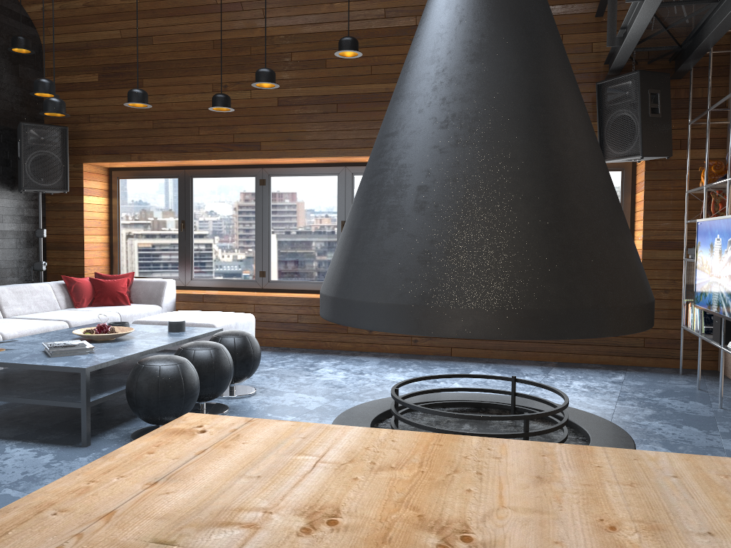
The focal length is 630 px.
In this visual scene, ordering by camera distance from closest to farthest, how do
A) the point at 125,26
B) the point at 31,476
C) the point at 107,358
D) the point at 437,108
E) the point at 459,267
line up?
the point at 459,267 < the point at 437,108 < the point at 31,476 < the point at 107,358 < the point at 125,26

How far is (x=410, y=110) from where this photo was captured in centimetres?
210

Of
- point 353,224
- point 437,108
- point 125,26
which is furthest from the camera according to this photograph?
point 125,26

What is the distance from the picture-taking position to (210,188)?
23.7 feet

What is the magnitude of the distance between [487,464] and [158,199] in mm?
6886

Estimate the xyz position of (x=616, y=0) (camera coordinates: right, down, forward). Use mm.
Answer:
(1902, -2065, 4798)

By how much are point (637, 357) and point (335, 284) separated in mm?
4525

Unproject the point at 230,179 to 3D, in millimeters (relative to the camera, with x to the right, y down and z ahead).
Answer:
(-1531, -1056, 7165)

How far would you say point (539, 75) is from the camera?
6.64 feet

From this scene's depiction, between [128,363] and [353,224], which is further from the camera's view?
[128,363]

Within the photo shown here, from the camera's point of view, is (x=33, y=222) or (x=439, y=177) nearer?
(x=439, y=177)

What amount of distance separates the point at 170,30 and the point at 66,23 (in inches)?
48.4

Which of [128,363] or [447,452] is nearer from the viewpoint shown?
[447,452]

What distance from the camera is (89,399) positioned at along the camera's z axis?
3.42 meters

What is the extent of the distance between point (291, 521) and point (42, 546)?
1.07 ft

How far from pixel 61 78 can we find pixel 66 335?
3.92 metres

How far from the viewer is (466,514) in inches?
36.8

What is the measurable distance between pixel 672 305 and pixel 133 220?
5.85 metres

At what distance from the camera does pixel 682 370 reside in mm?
5416

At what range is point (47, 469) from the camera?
3.08 m

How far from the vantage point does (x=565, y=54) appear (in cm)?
216

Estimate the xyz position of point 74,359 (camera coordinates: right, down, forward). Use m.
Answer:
(-1.66, 0.50, 3.62)

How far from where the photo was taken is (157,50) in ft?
22.3
